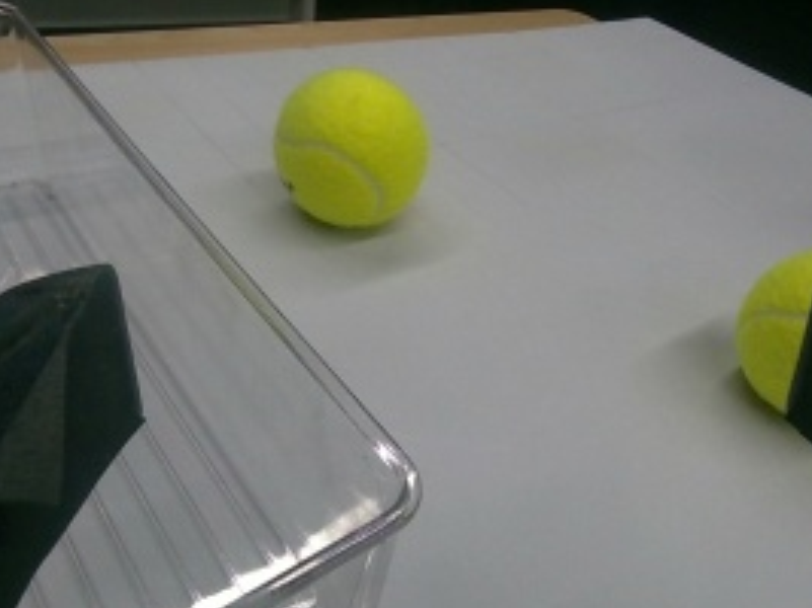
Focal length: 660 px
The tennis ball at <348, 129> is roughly 0.063 m across.
